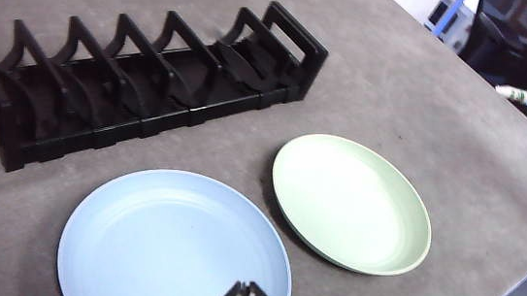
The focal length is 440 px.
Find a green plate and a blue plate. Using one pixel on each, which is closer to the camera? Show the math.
Green plate: pixel (349, 201), depth ~ 53.4 cm
Blue plate: pixel (171, 256), depth ~ 39.8 cm
Depths: 39.8 < 53.4
Closer to the camera: blue plate
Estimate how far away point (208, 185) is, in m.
0.441
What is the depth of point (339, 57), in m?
0.748
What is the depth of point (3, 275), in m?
0.343
